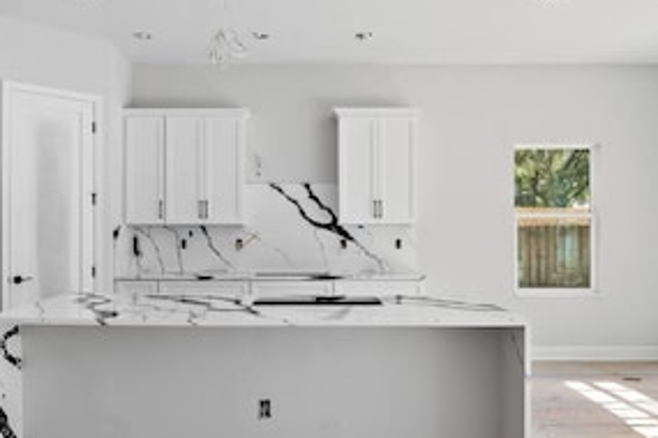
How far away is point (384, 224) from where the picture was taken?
6.80 m

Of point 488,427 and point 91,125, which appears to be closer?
point 488,427

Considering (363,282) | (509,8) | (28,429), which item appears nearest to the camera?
(28,429)

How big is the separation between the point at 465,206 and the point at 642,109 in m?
1.89

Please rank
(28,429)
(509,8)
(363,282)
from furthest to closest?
1. (363,282)
2. (509,8)
3. (28,429)

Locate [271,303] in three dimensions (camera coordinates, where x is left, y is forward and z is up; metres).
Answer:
(0.30, 3.83, -0.44)

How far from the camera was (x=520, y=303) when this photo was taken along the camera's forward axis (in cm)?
696

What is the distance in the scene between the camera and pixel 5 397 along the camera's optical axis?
11.4 ft

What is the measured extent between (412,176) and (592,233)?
1.86 metres

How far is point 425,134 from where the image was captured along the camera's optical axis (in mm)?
6925

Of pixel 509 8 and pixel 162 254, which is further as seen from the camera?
pixel 162 254

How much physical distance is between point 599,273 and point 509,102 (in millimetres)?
1790

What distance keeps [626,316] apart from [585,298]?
422mm

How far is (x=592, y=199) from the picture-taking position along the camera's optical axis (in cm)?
707

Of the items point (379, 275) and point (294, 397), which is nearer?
point (294, 397)

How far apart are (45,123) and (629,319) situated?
5.39 m

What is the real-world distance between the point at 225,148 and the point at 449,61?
2.18m

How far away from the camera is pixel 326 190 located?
6.81m

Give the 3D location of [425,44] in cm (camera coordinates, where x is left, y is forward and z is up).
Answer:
(-79, 622, 144)

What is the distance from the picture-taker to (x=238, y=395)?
11.9 ft

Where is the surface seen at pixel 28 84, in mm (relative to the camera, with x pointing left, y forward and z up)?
(2248, 5481, 1009)

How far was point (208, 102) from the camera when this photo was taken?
6.86 m

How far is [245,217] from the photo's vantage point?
6.59m
